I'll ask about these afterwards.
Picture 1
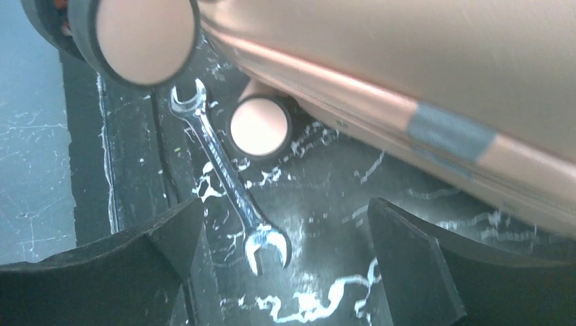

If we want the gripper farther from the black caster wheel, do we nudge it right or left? right
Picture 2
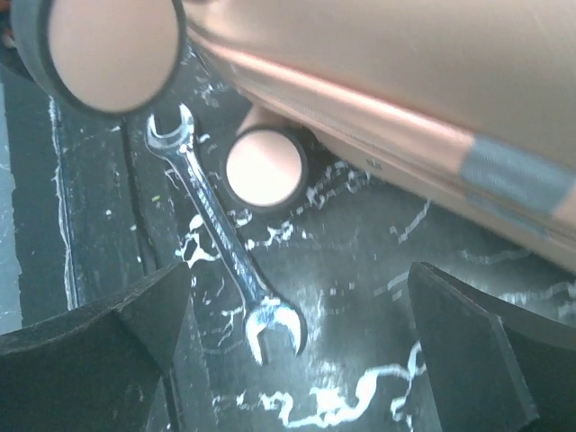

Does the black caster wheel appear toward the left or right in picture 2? left
